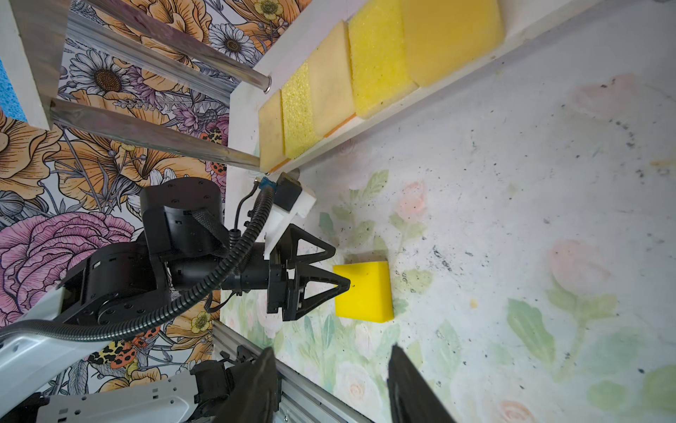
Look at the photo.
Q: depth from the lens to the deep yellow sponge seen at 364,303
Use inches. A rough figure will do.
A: About 12 inches.
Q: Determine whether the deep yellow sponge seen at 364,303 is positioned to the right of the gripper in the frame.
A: Yep.
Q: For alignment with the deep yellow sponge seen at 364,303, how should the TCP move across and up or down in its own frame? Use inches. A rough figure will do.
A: Right by 2 inches, down by 6 inches.
